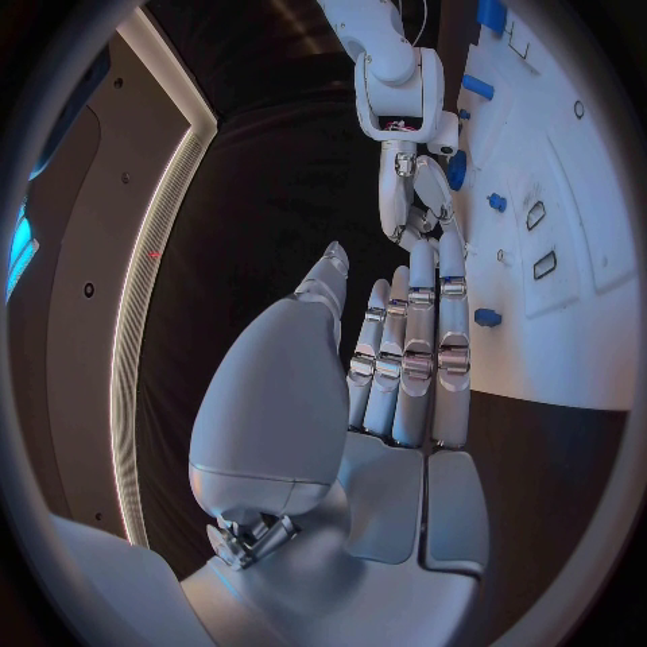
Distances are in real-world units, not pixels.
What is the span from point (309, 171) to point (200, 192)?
0.792m

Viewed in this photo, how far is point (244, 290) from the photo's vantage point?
706 millimetres

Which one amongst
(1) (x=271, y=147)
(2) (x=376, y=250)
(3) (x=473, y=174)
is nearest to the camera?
(3) (x=473, y=174)

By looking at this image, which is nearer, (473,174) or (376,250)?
(473,174)

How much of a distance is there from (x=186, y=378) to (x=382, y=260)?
103.6 cm

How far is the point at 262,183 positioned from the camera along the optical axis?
2.417 ft

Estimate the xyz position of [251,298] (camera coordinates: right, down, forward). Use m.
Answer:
(-0.307, -0.081, 0.693)

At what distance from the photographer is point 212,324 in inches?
29.40

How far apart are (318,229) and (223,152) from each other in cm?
92.2

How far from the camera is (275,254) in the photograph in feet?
2.231

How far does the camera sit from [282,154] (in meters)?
0.726

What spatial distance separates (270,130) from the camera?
773 mm

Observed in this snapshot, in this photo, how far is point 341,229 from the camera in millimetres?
623

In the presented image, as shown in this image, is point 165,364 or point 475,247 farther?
point 165,364

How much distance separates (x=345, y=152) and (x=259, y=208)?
0.426 metres

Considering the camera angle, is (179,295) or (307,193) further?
(179,295)

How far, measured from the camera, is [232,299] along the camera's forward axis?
0.721 metres

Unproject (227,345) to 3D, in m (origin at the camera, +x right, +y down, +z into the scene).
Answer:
(-0.430, 0.075, 0.708)

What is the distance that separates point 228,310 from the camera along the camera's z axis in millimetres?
723

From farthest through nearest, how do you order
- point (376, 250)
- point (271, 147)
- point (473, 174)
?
point (271, 147)
point (376, 250)
point (473, 174)

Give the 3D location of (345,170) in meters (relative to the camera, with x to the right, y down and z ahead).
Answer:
(0.073, -0.499, 0.643)

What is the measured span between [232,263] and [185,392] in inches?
24.33

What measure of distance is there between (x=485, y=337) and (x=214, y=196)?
1221mm
